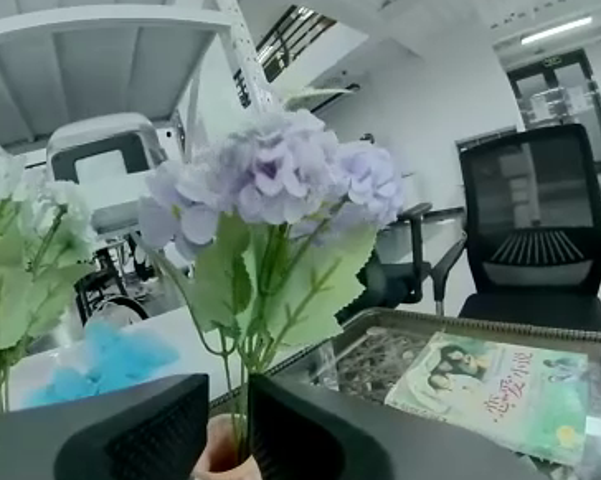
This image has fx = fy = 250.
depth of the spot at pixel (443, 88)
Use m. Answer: 3.196 metres
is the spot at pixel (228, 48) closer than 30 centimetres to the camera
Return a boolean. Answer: false
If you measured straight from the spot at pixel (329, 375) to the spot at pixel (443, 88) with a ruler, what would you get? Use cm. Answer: 416.5 centimetres
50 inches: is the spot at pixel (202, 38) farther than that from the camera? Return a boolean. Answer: false
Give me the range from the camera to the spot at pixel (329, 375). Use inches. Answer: 14.6 inches
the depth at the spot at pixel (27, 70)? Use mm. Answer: 329 millimetres
